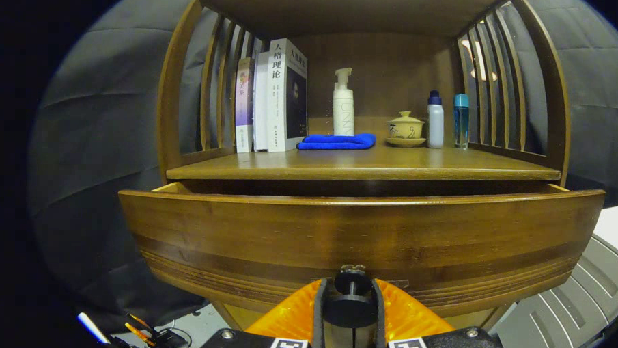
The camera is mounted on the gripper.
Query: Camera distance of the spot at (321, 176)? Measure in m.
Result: 0.224 m
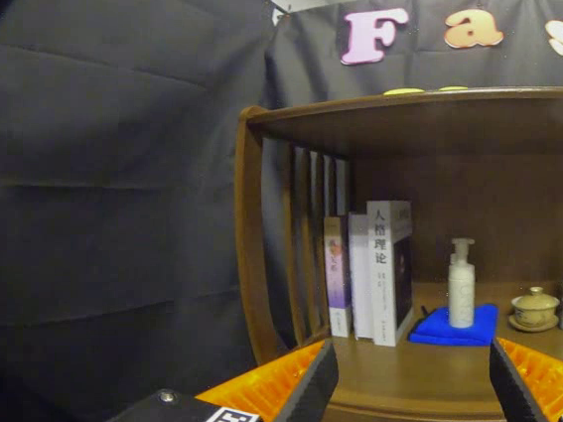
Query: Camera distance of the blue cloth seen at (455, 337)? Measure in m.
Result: 0.416 m
